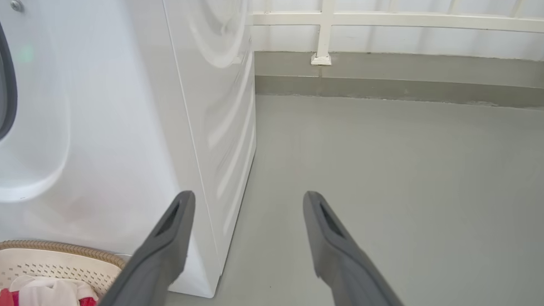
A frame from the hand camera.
Depth estimate for the surface at <261, 198>, please. (Unit: metres)
Roughly 0.66 metres.
Depth estimate for the surface at <429, 33>, please. (Unit: metres)
Roughly 1.19 metres.
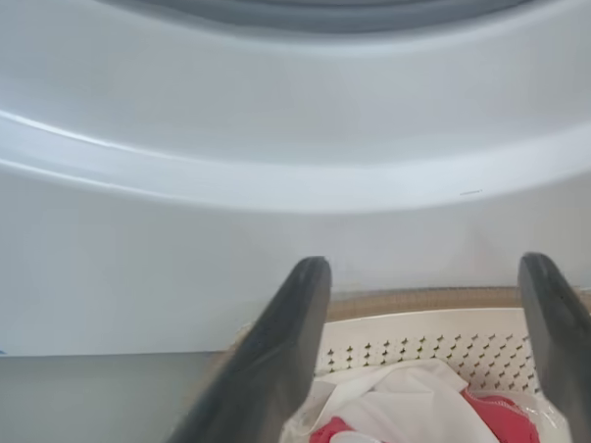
Depth estimate for the surface at <237, 212>, please. (Unit: metres)
Roughly 0.24 metres.
Depth estimate for the surface at <8, 26>, please. (Unit: metres)
Roughly 0.19 metres.
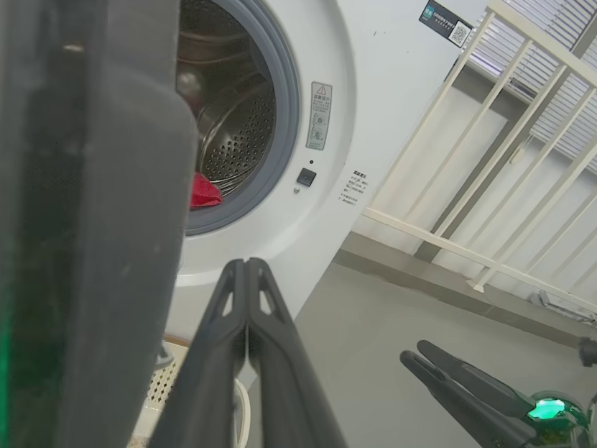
Depth estimate for the white railing seen at <575, 169>, please. (Unit: metres)
Roughly 1.74 metres.
Depth estimate for the surface at <230, 208>, please. (Unit: metres)
Roughly 0.51 metres.
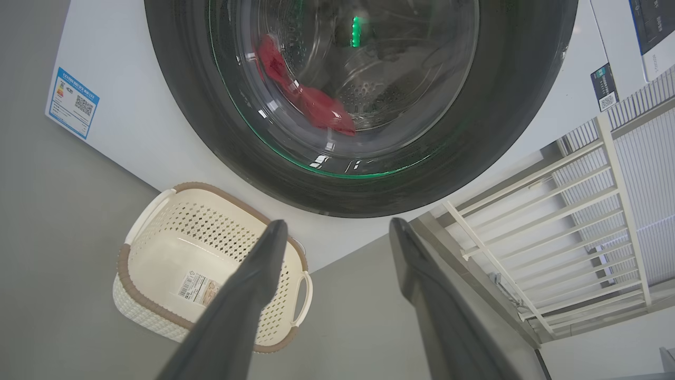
Depth estimate for the basket seen at <122, 264>, please. (Unit: metres)
Roughly 0.31 metres.
Depth estimate for the surface at <142, 253>, please. (Unit: metres)
Roughly 0.46 metres.
